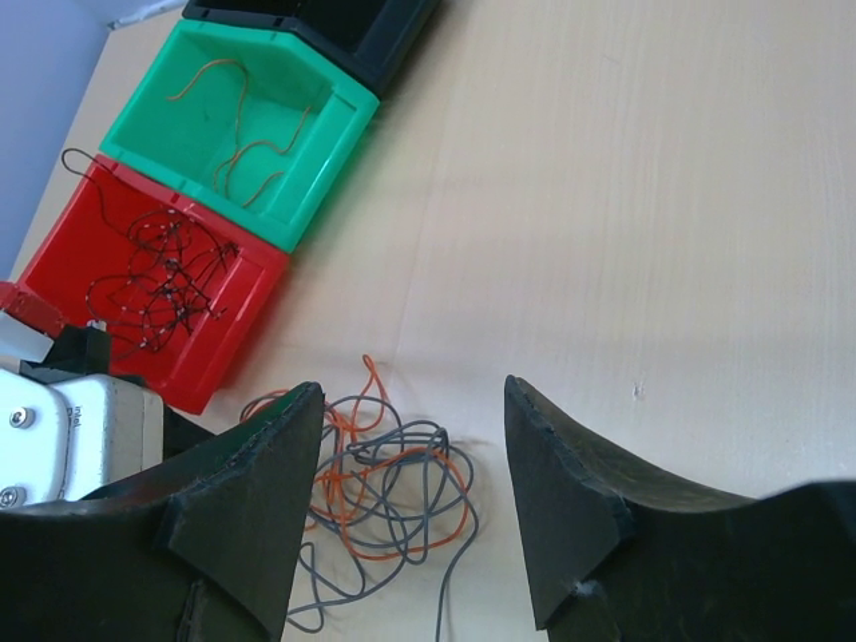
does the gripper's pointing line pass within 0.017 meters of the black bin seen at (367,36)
No
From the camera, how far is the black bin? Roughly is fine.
0.34 meters
